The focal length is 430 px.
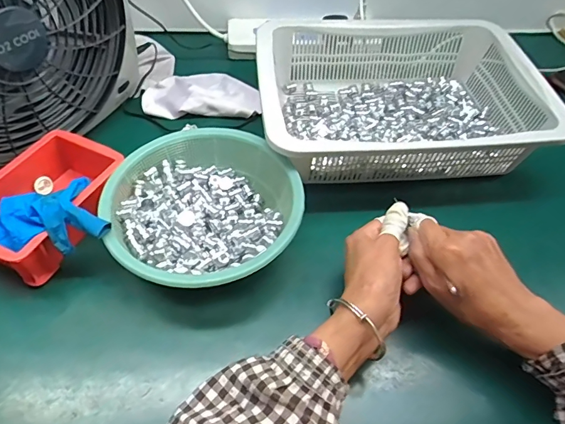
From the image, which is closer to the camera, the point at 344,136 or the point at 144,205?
the point at 144,205

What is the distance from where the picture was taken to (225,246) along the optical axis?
0.42 meters

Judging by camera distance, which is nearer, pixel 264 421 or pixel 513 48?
pixel 264 421

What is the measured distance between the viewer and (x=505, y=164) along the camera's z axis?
1.633 ft

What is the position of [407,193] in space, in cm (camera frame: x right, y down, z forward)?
(15.4, -2.3, 53.5)

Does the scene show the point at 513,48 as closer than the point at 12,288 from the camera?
No

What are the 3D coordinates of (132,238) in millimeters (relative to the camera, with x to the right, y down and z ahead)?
(-141, 25, 409)

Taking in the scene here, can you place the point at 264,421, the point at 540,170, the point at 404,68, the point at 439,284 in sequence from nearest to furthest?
the point at 264,421 < the point at 439,284 < the point at 540,170 < the point at 404,68

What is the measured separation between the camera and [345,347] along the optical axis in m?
0.33

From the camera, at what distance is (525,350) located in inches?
13.65

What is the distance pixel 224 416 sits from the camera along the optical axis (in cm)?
29.3

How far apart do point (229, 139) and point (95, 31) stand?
192mm

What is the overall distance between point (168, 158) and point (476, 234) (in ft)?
1.03

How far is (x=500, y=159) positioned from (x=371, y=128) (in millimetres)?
153

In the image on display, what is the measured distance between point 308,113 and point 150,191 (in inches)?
9.57

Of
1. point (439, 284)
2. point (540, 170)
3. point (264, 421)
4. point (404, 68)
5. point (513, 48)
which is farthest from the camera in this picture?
point (404, 68)

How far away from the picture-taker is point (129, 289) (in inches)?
17.03

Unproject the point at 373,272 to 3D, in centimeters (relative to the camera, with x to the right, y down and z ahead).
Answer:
(7.3, 4.9, 35.0)

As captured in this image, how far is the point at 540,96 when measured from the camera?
496mm

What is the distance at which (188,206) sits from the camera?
448mm

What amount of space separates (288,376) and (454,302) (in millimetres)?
152

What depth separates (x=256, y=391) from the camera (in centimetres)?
30.0

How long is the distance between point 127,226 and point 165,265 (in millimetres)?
62
